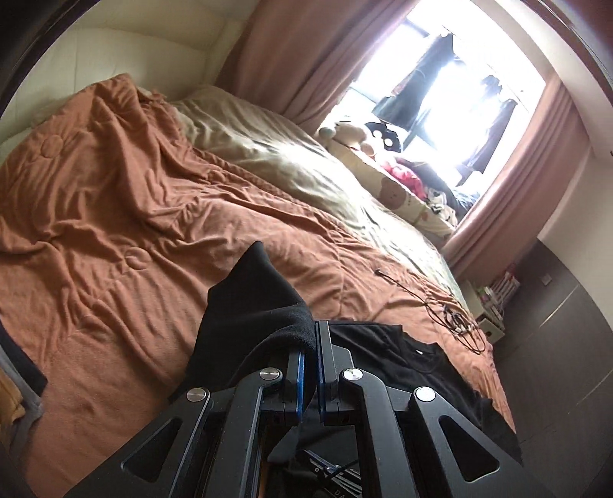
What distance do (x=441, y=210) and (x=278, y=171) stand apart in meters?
1.29

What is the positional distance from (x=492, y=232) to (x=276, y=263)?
160.2 centimetres

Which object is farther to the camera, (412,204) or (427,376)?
(412,204)

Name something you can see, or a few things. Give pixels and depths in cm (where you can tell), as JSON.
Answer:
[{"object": "beige sheet", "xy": [290, 161], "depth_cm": 75.2}, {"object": "rust-coloured quilt", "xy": [127, 214], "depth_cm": 33.2}, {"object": "bright window", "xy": [452, 88]}]

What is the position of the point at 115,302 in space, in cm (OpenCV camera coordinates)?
(-27.2, 5.1, 25.1)

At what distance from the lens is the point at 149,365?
222 mm

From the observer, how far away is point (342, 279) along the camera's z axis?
21.19 inches

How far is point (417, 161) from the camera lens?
1.47 m

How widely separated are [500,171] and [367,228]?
1185 millimetres

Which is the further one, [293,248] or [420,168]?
[420,168]

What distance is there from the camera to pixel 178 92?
76.2 centimetres

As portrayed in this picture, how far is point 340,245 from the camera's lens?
0.69 m

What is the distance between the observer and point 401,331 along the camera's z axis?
50.1 centimetres

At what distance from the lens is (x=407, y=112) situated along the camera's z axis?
131.2 cm

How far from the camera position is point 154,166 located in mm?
407

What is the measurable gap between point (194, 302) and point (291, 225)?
0.34 metres

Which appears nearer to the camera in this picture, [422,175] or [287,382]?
[287,382]

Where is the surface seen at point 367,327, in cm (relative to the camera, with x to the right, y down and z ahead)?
(12.4, 12.6, 46.9)
